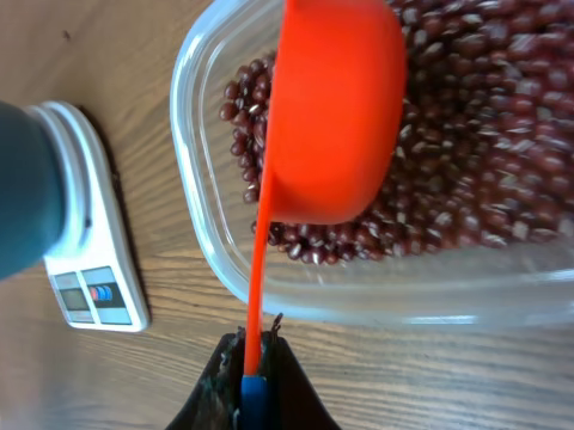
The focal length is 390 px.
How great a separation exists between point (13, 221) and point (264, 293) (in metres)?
0.229

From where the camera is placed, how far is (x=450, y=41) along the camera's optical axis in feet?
0.419

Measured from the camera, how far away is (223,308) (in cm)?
27.0

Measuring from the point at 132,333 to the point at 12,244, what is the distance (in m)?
0.134

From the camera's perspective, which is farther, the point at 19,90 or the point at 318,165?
the point at 19,90

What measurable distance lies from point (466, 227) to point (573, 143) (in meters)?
0.037

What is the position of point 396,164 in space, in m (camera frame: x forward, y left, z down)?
(0.144, -0.040, -0.019)

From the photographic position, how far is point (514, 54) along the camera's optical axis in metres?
0.115

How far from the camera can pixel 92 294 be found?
0.354m

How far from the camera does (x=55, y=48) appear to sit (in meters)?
0.364

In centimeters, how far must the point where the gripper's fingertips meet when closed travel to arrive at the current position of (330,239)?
6.9

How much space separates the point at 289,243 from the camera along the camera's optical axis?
6.47 inches

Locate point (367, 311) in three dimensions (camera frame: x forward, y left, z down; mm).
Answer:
(116, -24, 28)

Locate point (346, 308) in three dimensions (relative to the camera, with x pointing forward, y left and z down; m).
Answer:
(0.121, -0.018, 0.029)

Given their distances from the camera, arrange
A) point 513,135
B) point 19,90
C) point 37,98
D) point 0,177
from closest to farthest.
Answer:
point 513,135 < point 0,177 < point 37,98 < point 19,90

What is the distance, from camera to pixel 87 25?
0.323m

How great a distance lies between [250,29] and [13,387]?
2.565 ft

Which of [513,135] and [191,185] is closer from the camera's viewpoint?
[513,135]

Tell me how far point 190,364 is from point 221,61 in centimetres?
24.3

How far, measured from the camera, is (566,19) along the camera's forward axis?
0.106 m

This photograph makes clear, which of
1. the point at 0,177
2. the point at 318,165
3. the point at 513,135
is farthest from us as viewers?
the point at 0,177

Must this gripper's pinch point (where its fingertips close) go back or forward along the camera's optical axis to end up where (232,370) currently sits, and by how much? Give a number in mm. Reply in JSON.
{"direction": "back", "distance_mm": 22}

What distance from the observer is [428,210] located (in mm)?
140

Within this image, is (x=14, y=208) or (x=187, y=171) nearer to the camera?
(x=187, y=171)

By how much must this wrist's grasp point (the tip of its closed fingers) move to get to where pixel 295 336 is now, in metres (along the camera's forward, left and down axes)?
(0.139, -0.011, 0.038)

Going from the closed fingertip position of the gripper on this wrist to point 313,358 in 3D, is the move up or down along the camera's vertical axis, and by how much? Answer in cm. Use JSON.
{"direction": "down", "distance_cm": 5.0}

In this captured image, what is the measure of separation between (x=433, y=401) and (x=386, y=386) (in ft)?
0.076
